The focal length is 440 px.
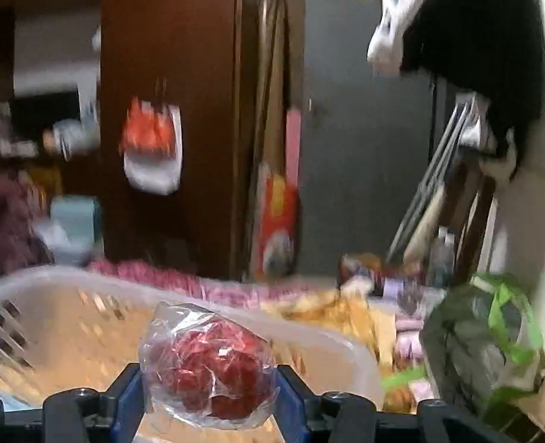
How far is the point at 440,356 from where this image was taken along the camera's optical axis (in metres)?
0.817

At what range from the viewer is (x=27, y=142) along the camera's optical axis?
2.638 meters

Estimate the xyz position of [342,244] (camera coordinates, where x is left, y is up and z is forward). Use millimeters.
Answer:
(-422, -136, 2654)

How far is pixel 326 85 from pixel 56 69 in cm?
188.8

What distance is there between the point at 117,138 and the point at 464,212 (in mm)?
1845

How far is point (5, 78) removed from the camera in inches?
109.33

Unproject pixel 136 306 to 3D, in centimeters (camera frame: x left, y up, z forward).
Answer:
(10.6, -6.6, 33.3)

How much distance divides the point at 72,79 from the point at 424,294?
8.758 feet

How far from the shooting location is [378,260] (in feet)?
5.644

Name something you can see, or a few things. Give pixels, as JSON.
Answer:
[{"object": "red ball", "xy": [215, 377]}]

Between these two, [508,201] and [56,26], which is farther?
[56,26]

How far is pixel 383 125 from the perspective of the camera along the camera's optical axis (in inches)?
98.31

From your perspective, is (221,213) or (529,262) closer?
(529,262)

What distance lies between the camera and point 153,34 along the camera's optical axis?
2210mm

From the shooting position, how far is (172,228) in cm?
244.4

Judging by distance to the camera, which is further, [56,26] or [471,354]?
[56,26]

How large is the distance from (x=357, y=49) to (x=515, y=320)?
2.133 metres

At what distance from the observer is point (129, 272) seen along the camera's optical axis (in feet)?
4.065
